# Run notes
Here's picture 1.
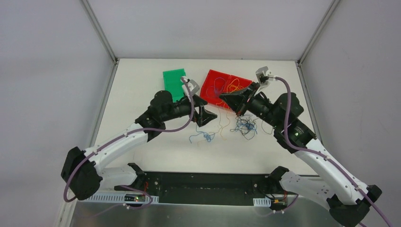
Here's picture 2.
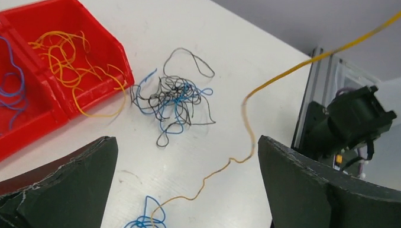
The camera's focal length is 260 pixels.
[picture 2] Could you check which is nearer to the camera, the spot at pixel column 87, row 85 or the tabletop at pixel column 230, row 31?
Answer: The spot at pixel column 87, row 85
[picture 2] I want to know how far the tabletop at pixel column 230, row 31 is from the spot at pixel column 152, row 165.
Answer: About 38.4 cm
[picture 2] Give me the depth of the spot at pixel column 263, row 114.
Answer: About 51.6 cm
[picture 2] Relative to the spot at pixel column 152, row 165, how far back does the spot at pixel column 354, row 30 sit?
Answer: About 23.7 cm
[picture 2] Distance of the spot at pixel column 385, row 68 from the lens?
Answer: About 67.7 cm
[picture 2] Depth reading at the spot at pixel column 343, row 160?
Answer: About 51.4 cm
